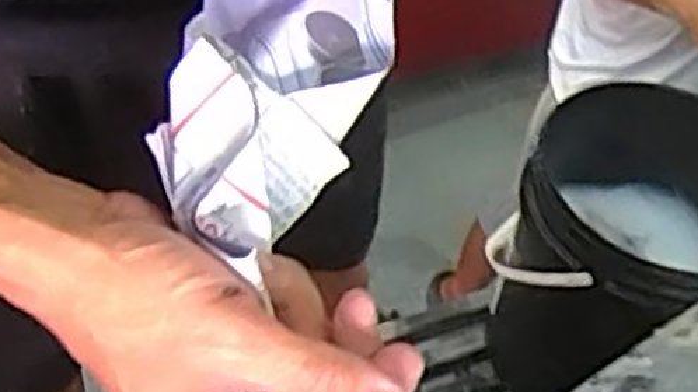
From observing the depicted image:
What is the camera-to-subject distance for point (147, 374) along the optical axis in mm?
326

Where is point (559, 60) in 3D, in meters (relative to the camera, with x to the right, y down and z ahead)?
(0.381, -0.247, 1.794)

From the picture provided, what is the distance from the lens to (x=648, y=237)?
134.4 cm

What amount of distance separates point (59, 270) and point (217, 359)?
0.063m

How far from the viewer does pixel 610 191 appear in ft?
4.525

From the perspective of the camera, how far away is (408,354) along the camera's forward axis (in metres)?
0.353

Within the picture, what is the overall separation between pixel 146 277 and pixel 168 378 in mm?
34

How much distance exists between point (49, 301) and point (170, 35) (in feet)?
0.870

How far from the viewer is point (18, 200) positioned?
0.343m

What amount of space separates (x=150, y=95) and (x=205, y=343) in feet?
1.077

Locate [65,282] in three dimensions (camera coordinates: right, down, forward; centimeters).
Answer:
(-9.7, 2.9, 32.9)

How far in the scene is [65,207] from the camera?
34.4cm

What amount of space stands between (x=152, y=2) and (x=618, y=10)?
1.345m

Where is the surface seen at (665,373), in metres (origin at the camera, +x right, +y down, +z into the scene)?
(0.159, 0.088, 0.519)

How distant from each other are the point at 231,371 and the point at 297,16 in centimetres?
17.2

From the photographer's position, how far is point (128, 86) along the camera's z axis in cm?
60.2

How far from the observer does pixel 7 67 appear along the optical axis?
55.0cm

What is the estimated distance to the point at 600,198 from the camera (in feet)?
4.545
